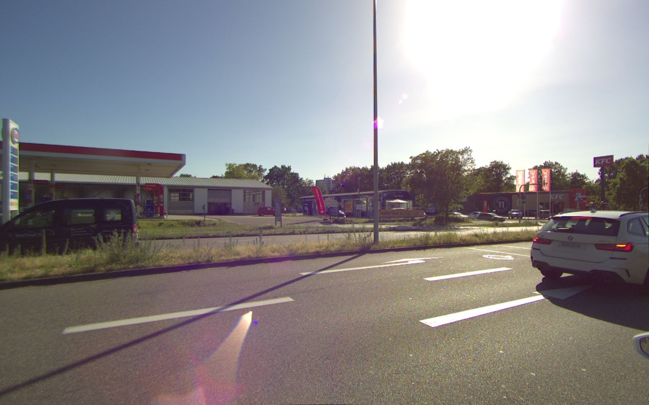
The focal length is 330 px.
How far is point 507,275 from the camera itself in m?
7.18

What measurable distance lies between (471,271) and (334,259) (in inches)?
133

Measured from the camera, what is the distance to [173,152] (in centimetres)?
3115

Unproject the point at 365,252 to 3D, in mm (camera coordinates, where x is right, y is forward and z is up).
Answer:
(1164, 10081, -1397)

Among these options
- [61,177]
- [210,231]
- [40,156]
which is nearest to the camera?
[210,231]

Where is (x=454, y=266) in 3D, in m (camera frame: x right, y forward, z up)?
(3.13, 8.18, -1.45)

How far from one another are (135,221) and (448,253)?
31.3 feet

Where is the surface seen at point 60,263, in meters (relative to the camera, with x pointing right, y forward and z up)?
(-5.42, 6.77, -1.15)

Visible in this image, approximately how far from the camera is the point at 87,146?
27.8 metres

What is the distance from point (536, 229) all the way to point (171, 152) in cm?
3125

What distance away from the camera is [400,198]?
4854cm

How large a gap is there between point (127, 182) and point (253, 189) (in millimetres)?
19154

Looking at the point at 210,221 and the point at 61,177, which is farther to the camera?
the point at 61,177

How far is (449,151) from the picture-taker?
3804 cm

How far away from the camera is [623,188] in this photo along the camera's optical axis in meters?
63.1

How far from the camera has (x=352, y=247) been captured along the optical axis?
10.6 meters

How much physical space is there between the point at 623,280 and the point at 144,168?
42.4m

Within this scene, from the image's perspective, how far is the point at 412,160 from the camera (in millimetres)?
40832

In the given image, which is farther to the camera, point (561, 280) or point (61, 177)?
point (61, 177)

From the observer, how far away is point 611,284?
645cm

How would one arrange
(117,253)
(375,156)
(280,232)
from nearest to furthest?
(117,253), (375,156), (280,232)

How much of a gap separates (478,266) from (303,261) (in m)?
4.37

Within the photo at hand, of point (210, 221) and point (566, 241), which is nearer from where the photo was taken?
point (566, 241)
